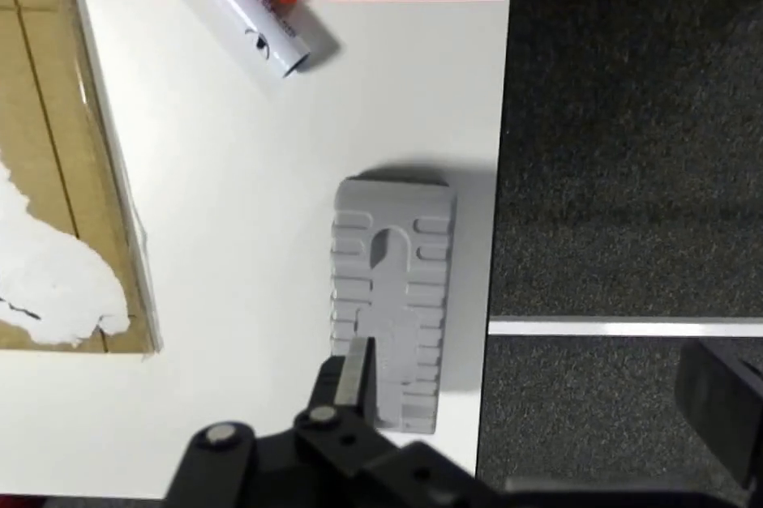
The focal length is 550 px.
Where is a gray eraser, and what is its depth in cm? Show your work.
Pixel: (395, 309)
Edges: (331, 297), (446, 307)
Apparent size = √((446 − 331)² + (307 − 297)²) = 115 px
Physical size ≈ 5.2 cm
Depth = focal length × physical size / apparent size = 550 × 5.2 / 115 = 24.9 cm
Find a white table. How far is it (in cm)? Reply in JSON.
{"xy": [248, 242], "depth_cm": 29.8}
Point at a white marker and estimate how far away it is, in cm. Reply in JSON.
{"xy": [264, 36], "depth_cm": 23.6}
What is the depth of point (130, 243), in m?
0.298
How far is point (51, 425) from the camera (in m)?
0.358
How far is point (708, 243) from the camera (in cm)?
107.8
